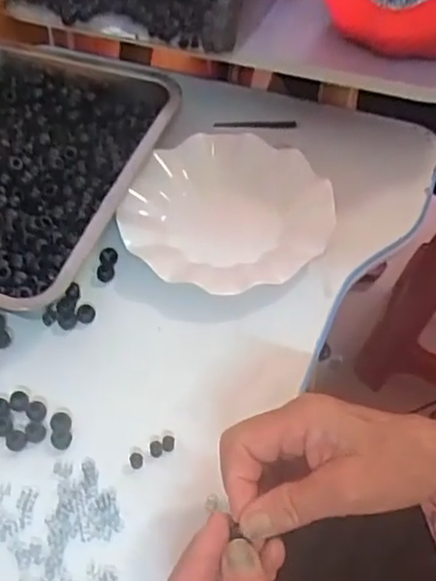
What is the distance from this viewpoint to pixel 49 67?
25.77 inches

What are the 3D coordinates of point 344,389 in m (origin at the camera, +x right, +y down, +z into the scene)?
(0.233, 0.190, 1.165)

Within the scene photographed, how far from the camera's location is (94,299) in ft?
1.692

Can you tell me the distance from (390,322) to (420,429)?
0.826 meters

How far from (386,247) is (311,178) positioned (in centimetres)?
9.3

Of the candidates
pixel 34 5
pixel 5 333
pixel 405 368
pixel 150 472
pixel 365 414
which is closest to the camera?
pixel 365 414

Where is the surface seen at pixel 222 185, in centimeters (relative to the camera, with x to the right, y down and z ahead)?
(0.1, -9.3, 60.3)

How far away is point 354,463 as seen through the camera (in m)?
0.307

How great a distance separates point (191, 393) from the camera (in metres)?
0.459

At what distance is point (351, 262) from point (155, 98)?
252mm

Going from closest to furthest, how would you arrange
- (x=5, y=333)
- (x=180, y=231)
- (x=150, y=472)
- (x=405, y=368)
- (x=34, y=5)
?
1. (x=150, y=472)
2. (x=5, y=333)
3. (x=180, y=231)
4. (x=34, y=5)
5. (x=405, y=368)

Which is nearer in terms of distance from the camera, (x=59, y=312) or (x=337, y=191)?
(x=59, y=312)

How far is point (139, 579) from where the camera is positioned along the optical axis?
0.367m

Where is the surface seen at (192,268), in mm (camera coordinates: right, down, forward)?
(-24, -16, 534)

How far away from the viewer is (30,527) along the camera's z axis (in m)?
0.379

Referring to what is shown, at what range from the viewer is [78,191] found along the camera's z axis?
0.556 metres

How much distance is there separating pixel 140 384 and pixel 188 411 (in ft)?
0.143

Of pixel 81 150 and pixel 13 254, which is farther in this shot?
pixel 81 150

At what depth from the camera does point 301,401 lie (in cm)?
34.5

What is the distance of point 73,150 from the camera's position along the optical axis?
58.9 cm

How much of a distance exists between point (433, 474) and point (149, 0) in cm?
51.4

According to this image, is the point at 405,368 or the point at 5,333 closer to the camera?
the point at 5,333

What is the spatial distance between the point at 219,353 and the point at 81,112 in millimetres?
302
